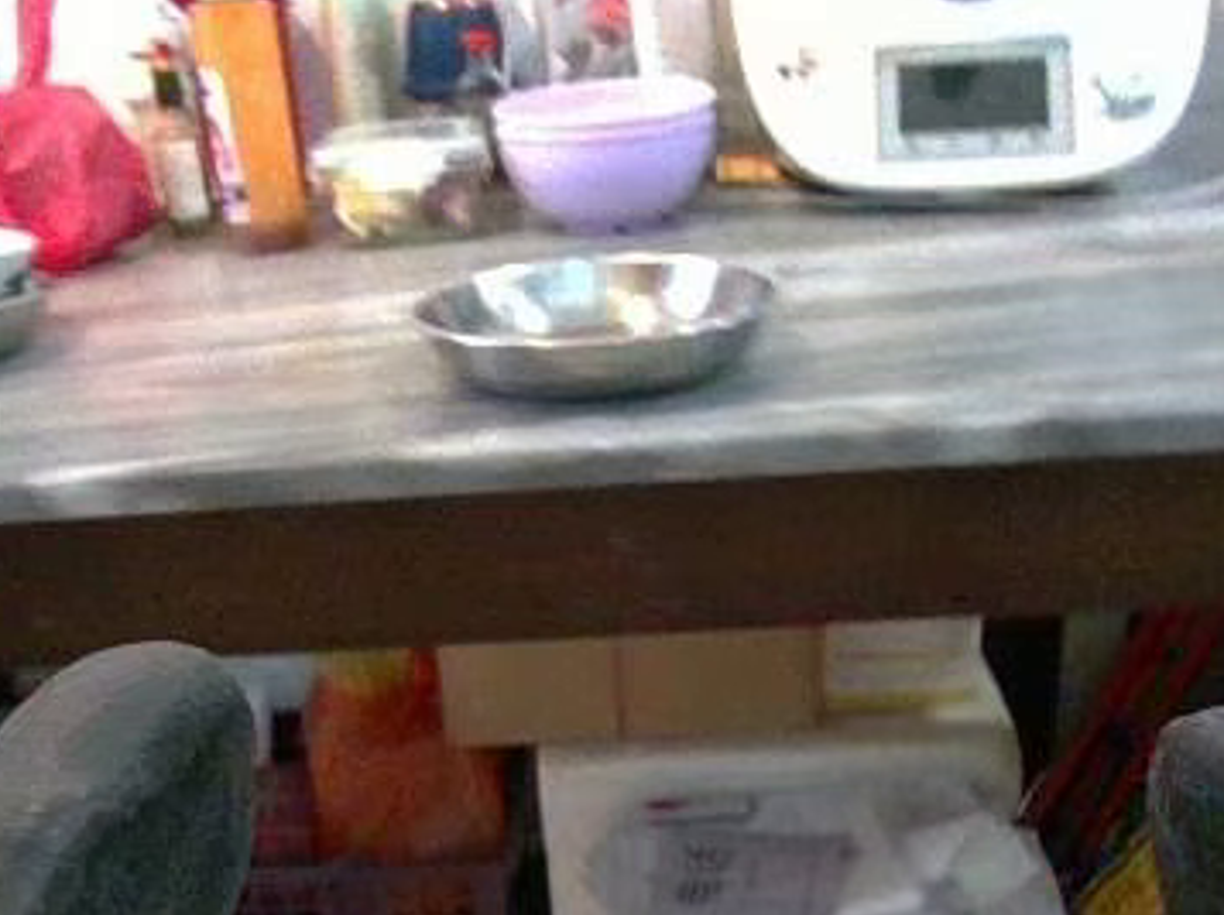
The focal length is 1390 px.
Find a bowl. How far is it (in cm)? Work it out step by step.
Location: (632, 347)
Opposite edges: (432, 340), (763, 315)
Apparent size = sqrt((763 - 432)^2 + (340 - 315)^2) = 332 px
Real size: about 13.1 cm
Depth = focal length * real size / apparent size = 1390 * 13.1 / 332 = 54.8 cm
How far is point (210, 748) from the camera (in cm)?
9.0
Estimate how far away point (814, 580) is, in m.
0.57
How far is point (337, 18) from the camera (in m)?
1.06
